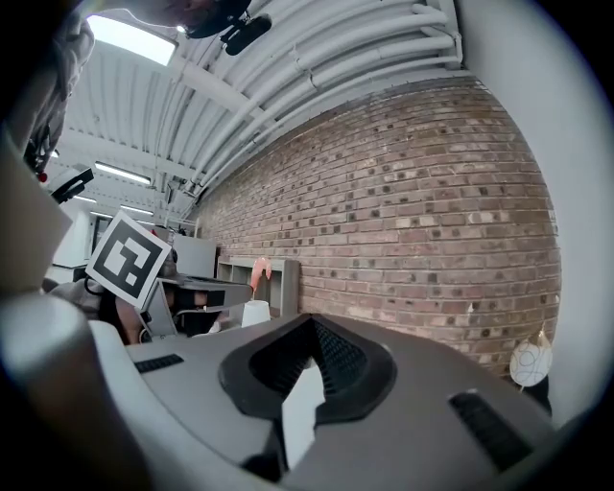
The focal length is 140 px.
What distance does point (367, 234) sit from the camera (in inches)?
26.07

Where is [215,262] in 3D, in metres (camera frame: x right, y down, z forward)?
(-1.193, 0.238, 1.621)

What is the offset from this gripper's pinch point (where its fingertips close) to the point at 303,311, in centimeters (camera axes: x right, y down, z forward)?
(-3.5, 34.5, 69.7)

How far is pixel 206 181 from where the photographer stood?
193.7 cm

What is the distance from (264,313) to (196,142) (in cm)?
251.2

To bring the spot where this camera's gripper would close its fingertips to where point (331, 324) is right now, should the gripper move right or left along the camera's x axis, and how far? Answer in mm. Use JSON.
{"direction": "right", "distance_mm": 21}

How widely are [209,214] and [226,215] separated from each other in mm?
851

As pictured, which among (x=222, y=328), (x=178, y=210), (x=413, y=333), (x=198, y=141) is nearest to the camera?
(x=413, y=333)

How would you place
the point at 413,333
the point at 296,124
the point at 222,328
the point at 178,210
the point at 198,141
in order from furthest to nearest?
the point at 178,210
the point at 198,141
the point at 296,124
the point at 222,328
the point at 413,333

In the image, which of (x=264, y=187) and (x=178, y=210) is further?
(x=178, y=210)

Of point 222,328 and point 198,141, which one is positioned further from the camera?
point 198,141

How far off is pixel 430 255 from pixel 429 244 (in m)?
0.05

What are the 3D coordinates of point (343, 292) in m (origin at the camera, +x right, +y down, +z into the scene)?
(0.164, 0.241, 0.688)

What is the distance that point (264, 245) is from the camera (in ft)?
3.62

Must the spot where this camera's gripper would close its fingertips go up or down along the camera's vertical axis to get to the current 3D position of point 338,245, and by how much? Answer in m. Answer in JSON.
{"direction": "up", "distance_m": 0.044}

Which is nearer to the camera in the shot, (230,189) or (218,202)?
(230,189)

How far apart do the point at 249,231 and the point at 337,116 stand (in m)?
1.20

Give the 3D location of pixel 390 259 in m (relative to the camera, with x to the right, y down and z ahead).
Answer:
(0.350, 0.070, 0.586)

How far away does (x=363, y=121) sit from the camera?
752 mm

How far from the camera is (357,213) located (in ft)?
2.32

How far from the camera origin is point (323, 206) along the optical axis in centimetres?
83.3

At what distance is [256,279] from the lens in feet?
0.70

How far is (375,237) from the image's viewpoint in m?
0.64

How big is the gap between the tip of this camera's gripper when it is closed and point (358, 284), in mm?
610

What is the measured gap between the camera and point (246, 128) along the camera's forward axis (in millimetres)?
1213

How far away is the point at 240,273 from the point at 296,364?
1.15 metres

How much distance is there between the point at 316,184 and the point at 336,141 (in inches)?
13.33
